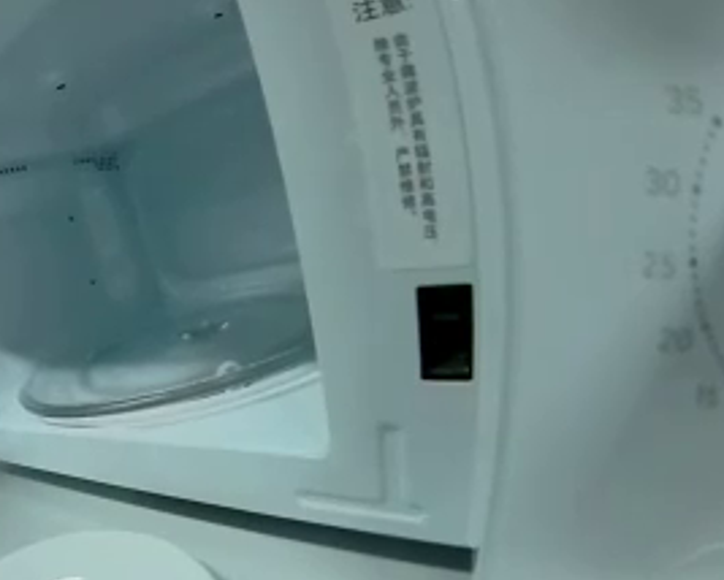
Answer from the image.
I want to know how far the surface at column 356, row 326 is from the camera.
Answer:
Somewhere near 10.2 cm.
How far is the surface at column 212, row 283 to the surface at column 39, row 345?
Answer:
Around 18.6 cm, point to point.
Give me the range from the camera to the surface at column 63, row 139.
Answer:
That's 30.3 cm.
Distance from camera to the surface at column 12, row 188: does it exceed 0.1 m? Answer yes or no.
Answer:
yes
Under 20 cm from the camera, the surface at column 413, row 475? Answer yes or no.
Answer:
yes
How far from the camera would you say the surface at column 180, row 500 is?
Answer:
16.3 cm from the camera.
